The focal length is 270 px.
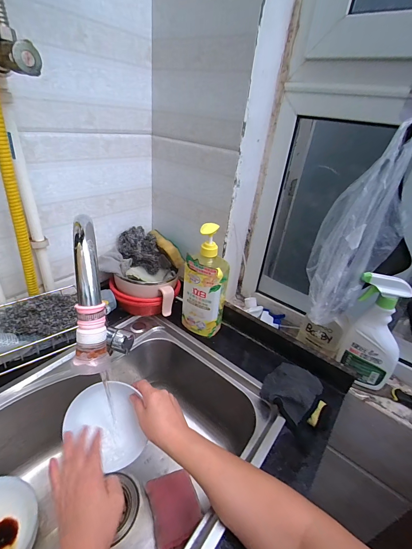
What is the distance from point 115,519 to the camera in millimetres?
334

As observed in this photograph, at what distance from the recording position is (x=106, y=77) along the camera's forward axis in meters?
0.519

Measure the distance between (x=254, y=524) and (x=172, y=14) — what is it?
2.670ft

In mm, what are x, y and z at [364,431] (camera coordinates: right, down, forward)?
(344, 341, 582)

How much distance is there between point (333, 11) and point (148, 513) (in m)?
0.934

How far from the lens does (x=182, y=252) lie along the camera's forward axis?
0.720 m

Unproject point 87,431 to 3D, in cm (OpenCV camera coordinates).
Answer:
(-18.7, 24.7, 42.2)

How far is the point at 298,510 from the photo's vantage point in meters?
0.320

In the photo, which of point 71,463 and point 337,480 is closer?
point 71,463

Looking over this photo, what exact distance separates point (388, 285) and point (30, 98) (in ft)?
2.260

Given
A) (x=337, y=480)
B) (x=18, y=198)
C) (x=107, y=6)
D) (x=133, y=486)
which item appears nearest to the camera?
(x=18, y=198)

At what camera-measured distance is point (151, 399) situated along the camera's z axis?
44.2cm

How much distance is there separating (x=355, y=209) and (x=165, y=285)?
16.52 inches

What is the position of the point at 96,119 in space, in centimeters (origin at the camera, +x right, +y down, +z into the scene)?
(-21.8, -30.8, 53.1)

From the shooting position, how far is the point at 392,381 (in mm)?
600

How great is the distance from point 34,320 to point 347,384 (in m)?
0.589

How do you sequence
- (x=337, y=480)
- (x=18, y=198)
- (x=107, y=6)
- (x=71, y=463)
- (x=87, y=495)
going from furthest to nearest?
1. (x=337, y=480)
2. (x=107, y=6)
3. (x=18, y=198)
4. (x=71, y=463)
5. (x=87, y=495)

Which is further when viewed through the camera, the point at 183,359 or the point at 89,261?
the point at 183,359

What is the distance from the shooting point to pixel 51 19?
0.420 meters

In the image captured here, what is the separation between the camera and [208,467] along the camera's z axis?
36.7 centimetres

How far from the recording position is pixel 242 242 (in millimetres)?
700

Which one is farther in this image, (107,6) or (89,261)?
(107,6)

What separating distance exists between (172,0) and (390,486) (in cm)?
107.3
